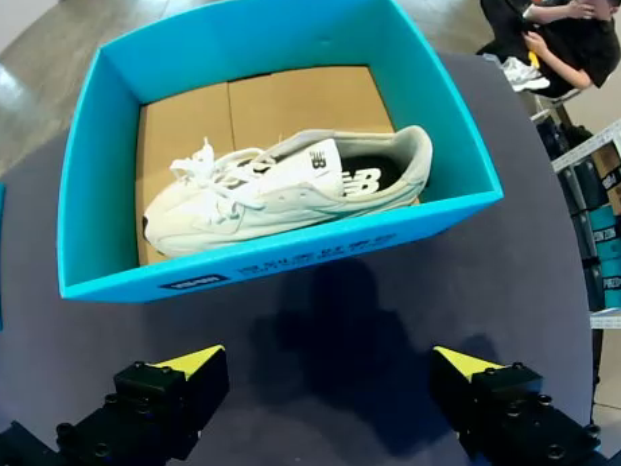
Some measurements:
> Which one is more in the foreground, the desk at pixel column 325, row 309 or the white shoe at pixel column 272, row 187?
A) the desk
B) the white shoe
B
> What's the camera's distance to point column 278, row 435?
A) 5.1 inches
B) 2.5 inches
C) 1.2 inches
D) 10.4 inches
D
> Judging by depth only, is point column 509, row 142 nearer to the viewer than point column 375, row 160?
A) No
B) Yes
A
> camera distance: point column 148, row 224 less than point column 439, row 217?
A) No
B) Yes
A
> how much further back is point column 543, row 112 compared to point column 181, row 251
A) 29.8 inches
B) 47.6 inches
A
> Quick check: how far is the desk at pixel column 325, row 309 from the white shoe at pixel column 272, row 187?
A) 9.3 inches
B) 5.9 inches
B
